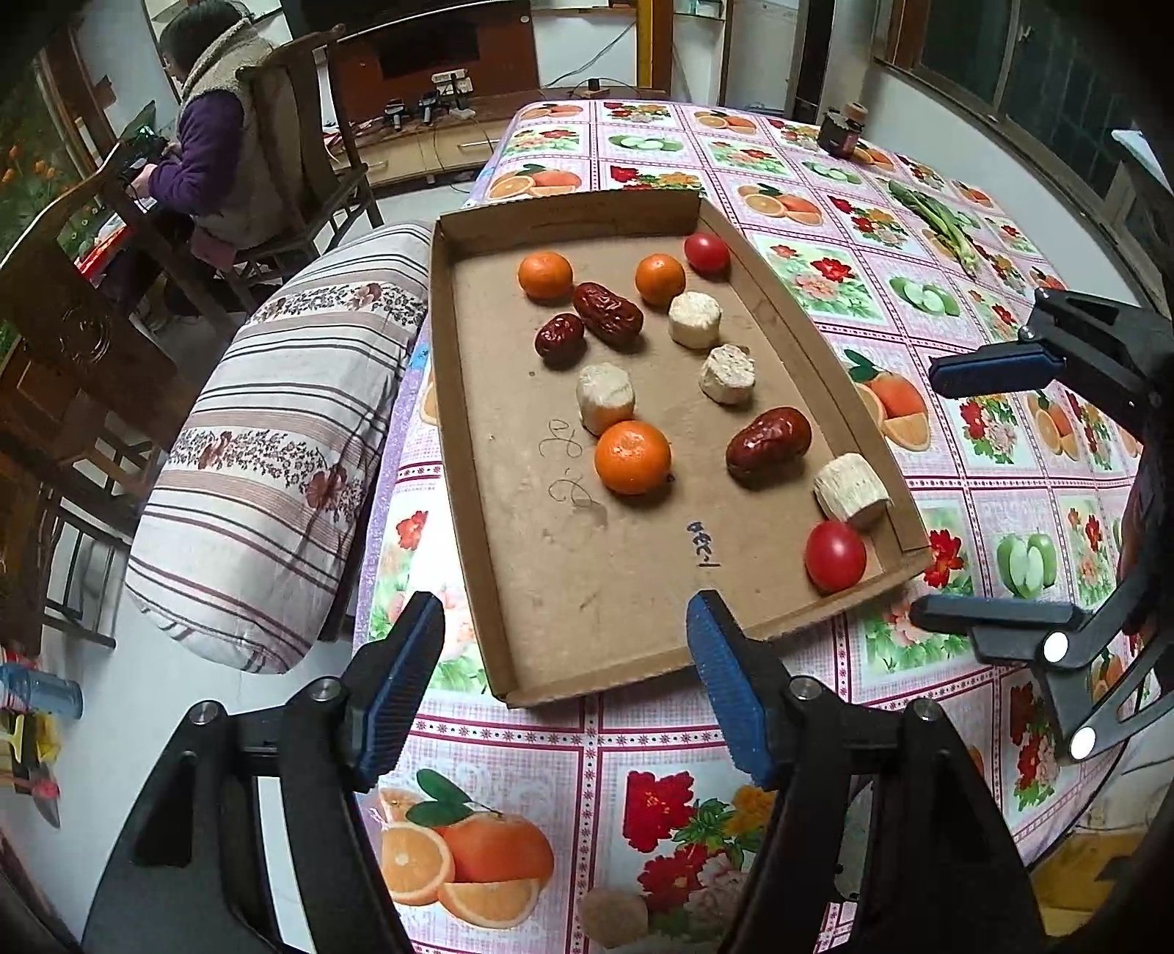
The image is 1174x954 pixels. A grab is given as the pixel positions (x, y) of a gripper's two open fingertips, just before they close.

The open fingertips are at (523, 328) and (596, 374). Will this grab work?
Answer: Yes

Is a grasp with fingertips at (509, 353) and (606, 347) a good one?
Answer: No

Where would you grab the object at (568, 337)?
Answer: [[535, 331], [590, 363]]

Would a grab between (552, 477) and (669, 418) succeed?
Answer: Yes

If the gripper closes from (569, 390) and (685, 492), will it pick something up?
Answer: Yes

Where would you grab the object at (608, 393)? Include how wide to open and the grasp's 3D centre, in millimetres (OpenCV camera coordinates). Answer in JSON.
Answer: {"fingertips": [[564, 470], [660, 423]], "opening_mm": 55, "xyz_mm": [24, -17, 218]}

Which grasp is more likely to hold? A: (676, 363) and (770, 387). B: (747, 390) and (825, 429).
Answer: A

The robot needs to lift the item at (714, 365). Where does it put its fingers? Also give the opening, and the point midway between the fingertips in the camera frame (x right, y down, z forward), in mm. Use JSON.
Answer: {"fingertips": [[683, 365], [765, 403]], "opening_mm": 51, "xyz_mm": [89, -54, 237]}

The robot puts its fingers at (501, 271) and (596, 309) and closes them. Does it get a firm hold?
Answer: No

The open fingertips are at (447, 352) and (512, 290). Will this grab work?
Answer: No

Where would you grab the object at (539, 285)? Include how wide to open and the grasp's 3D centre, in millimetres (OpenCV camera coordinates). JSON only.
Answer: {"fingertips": [[504, 291], [587, 285]], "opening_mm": 54, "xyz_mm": [-12, -125, 273]}

